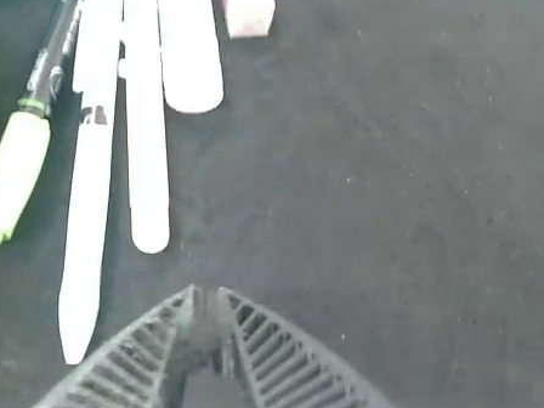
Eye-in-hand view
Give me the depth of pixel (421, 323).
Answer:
About 18.7 centimetres.
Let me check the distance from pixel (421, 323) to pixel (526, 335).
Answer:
About 3.8 centimetres.
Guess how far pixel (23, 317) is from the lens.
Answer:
About 16.0 centimetres.
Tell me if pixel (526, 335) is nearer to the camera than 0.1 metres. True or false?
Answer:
False.
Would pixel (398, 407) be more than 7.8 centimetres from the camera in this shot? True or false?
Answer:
True.
